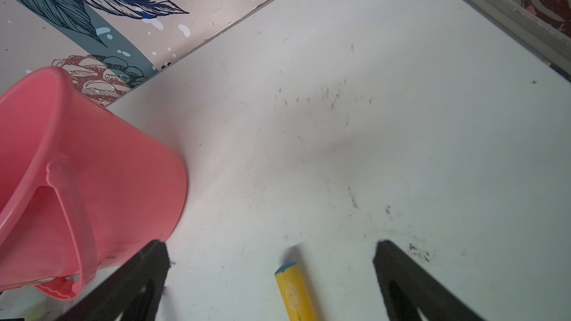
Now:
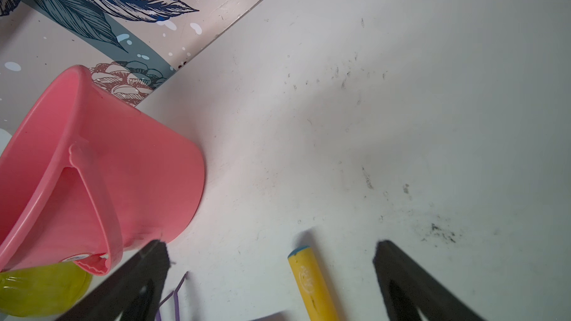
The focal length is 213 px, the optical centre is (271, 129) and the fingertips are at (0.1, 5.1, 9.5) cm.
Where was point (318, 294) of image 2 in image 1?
[304, 311]
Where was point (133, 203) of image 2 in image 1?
[110, 219]
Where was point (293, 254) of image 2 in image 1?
[280, 271]
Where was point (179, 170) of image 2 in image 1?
[162, 181]
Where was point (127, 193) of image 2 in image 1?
[105, 208]
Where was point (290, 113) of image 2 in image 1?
[280, 128]
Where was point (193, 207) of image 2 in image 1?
[174, 219]
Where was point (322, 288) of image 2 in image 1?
[308, 306]
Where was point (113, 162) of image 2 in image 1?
[93, 176]
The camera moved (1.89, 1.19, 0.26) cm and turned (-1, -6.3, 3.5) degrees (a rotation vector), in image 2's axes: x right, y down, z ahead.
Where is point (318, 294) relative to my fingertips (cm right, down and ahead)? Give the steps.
In image 1: (304, 311)
Lens distortion: small
Without the rotation = (304, 311) rotated by (1, 6.3, -3.5) degrees = (339, 306)
Shift in x = 339 - 318 = 21 px
Pixels from centre = 339 - 271 = 68 px
Depth = (focal length * move right - pixels from centre * move ahead) / shift = (213 * 1.89 - 68 * 0.26) / 21 = (402.57 - 17.68) / 21 = 384.89 / 21 = 18.3 cm
Right of the camera: about 4.0 cm
Down from the camera: about 13.3 cm
From the fingertips = (right, down, depth) - fingertips = (4.0, 13.3, 18.3) - (0.1, 5.1, 9.5) = (3.9, 8.2, 8.8) cm
Between the fingers? no
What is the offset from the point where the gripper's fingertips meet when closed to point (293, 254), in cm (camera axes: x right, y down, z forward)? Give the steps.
In image 1: (280, 271)
Lens distortion: small
Without the rotation = (280, 271) rotated by (1, 6.3, -3.5) degrees = (312, 266)
Shift in x = 312 - 293 = 19 px
Pixels from centre = 312 - 271 = 41 px
Depth = (focal length * move right - pixels from centre * move ahead) / shift = (213 * 1.89 - 41 * 0.26) / 19 = (402.57 - 10.66) / 19 = 391.91 / 19 = 20.6 cm
Right of the camera: about 2.2 cm
Down from the camera: about 11.3 cm
From the fingertips = (right, down, depth) - fingertips = (2.2, 11.3, 20.6) - (0.1, 5.1, 9.5) = (2.1, 6.2, 11.1) cm
Between the fingers? no
